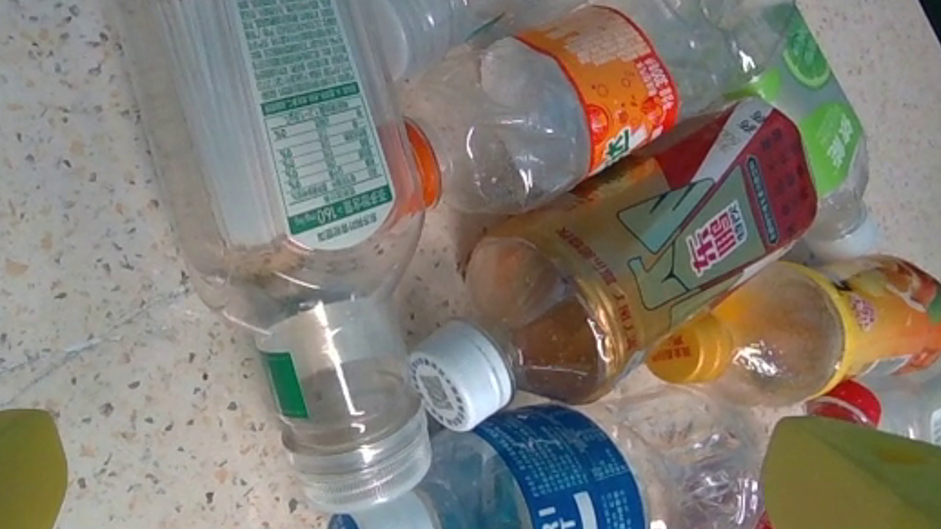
[INFO] fingers-to-blue-labelled bottle at (549, 519) vertical offset, tool frame: down 10.0 centimetres
[INFO] lateral move to align with the brown tea bottle at (636, 262): right 7.1 centimetres
[INFO] the blue-labelled bottle at (549, 519) left-right offset from the fingertips: right 3.9 centimetres
[INFO] jaw tips to the blue-labelled bottle at (549, 519) forward along the tool axis: 6.8 centimetres
